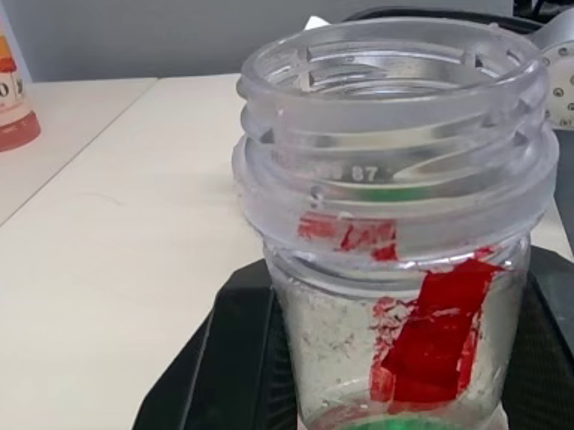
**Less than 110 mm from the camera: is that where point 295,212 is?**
Yes.

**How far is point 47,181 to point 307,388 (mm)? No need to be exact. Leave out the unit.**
459

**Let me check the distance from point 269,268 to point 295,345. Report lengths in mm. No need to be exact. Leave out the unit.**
11

